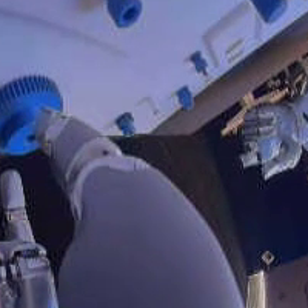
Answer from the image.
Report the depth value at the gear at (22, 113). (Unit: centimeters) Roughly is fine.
Roughly 11 centimeters.
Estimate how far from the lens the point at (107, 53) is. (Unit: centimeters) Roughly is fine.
Roughly 14 centimeters.
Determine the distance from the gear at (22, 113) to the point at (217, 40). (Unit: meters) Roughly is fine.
Roughly 0.19 meters.
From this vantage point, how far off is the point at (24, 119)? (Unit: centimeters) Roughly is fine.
Roughly 11 centimeters.
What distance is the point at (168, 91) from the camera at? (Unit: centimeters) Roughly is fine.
Roughly 29 centimeters.
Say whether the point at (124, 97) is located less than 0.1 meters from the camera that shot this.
Nope.
